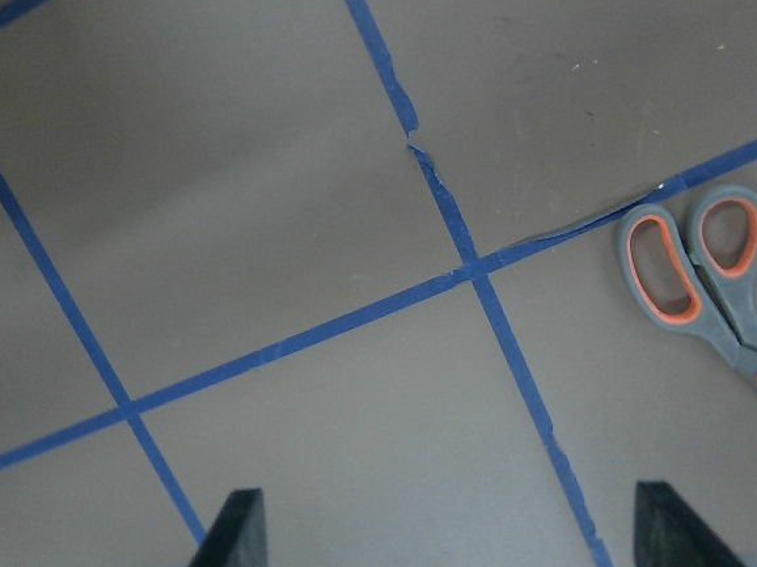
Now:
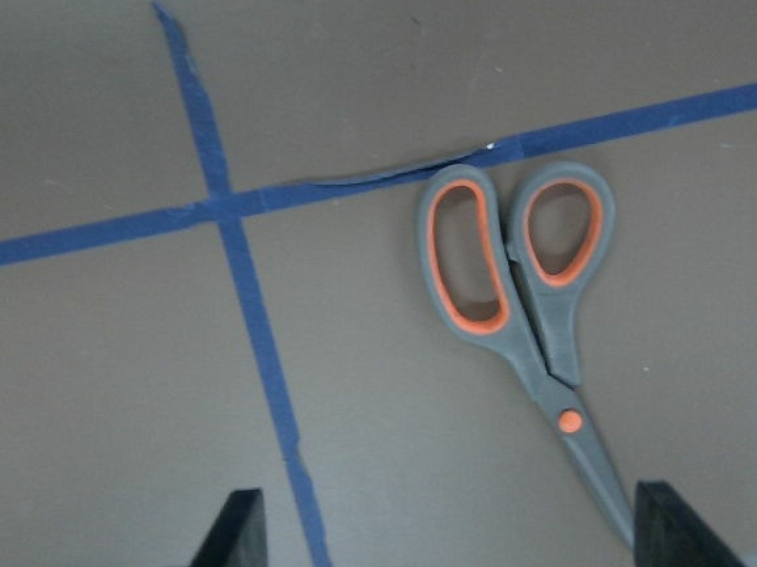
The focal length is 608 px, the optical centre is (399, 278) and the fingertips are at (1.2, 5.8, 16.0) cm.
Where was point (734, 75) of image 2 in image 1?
out of view
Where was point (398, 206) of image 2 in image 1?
[600, 243]
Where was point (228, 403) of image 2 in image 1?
[496, 409]
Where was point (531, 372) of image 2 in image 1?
[726, 346]
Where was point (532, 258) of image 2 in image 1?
[711, 260]
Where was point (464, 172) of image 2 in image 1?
[647, 209]
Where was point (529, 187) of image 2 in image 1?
[698, 210]
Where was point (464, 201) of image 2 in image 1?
[649, 228]
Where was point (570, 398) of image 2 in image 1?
out of view
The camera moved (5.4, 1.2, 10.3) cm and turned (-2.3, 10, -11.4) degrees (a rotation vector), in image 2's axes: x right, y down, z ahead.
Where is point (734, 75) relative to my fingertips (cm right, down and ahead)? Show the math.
Same point in image 1: out of view, so can't triangulate
Estimated depth ≈ 23.0 cm
Right of the camera = (x - centre x) · depth / focal length = (734 - 399) · 23.0 / 608 = 12.7 cm
Down from the camera = (y - centre y) · depth / focal length = (75 - 278) · 23.0 / 608 = -7.7 cm
From the fingertips = (right, down, depth) - fingertips = (12.7, -7.7, 23.0) - (1.2, 5.8, 16.0) = (11.5, -13.5, 7.0) cm
Between the fingers? no
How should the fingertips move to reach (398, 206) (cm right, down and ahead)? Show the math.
Same point in image 1: (600, 243)
Lens distortion: small
Without the rotation = (600, 243) rotated by (2.3, -10, 11.4) degrees = (494, 249)
Parallax in x = 494 - 398 = 96 px
Pixels from centre = 494 - 399 = 95 px
Depth = (focal length · move right - pixels from centre · move ahead) / parallax = (608 · 5.4 - 95 · 10.3) / 96 = (3283.2 - 978.5) / 96 = 2304.7 / 96 = 24.0 cm
Right of the camera = (x - centre x) · depth / focal length = (398 - 399) · 24.0 / 608 = 0.0 cm
Down from the camera = (y - centre y) · depth / focal length = (206 - 278) · 24.0 / 608 = -2.8 cm
From the fingertips = (right, down, depth) - fingertips = (0.0, -2.8, 24.0) - (1.2, 5.8, 16.0) = (-1.2, -8.6, 8.0) cm
Between the fingers? no
